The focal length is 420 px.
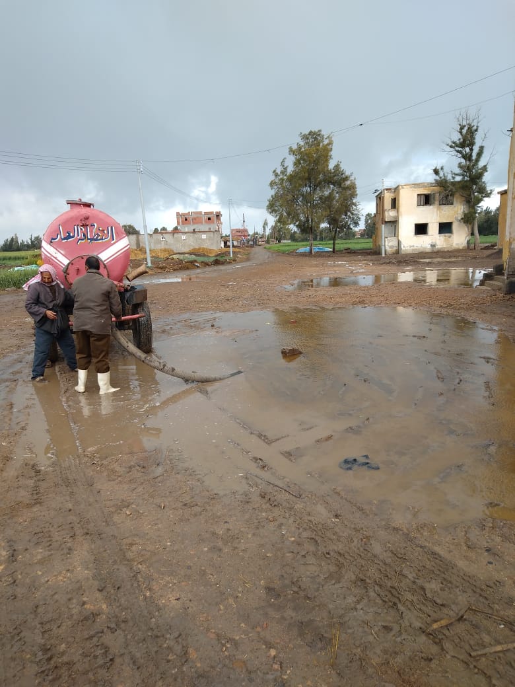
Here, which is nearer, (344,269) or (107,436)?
(107,436)

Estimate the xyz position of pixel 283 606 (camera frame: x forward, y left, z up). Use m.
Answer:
(2.18, -0.13, -1.35)

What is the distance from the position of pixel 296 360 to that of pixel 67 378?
347cm

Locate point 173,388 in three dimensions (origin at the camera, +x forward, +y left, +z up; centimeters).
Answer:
(569, 112, -60)

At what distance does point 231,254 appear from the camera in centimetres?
5119

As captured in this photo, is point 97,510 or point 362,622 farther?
point 97,510

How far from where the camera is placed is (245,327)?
9344mm

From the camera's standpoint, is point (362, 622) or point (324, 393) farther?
point (324, 393)

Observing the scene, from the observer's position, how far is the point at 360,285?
16.2 metres

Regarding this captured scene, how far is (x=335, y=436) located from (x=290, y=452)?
52 cm

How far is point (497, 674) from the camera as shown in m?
1.80

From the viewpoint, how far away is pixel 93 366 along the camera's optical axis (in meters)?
6.90

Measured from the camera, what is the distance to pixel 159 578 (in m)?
2.39

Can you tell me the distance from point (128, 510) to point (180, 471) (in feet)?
2.02

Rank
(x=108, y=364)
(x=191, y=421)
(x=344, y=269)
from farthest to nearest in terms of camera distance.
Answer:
(x=344, y=269), (x=108, y=364), (x=191, y=421)

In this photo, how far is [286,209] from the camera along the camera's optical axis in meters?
45.7

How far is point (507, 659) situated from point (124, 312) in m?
6.83

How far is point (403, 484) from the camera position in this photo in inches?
127

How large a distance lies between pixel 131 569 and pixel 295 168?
4746 cm

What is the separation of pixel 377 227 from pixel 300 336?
133 ft

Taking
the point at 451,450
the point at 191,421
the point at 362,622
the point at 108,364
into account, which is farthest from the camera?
the point at 108,364

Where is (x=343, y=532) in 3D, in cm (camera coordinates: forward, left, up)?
(272, -55, -121)

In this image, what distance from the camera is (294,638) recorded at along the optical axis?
6.58 feet
